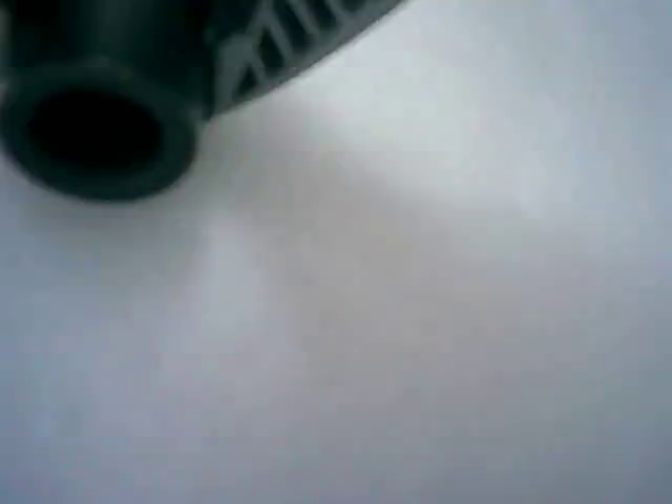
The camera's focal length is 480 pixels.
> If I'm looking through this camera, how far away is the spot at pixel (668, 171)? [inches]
4.6 inches
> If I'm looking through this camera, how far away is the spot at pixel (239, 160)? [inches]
4.8 inches
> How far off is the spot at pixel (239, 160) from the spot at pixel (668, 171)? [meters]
0.106 meters
